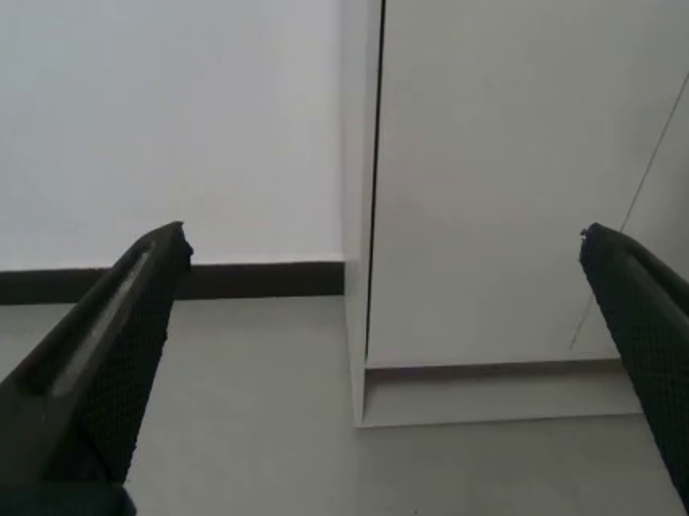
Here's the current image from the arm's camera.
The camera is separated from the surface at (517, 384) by 27.4 inches.
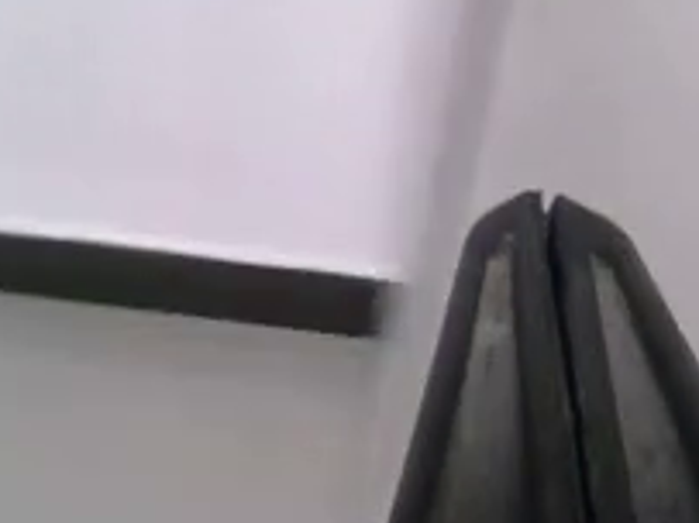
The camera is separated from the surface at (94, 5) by 29.2 inches.
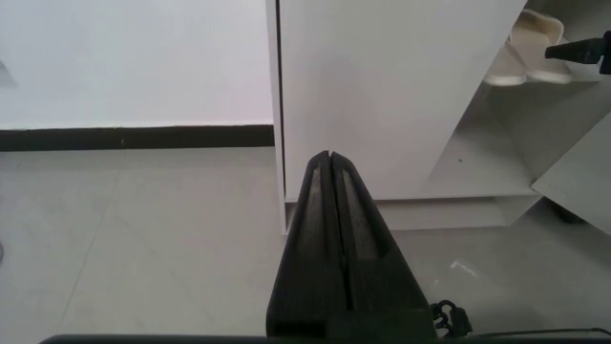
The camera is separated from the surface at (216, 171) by 27.8 inches.
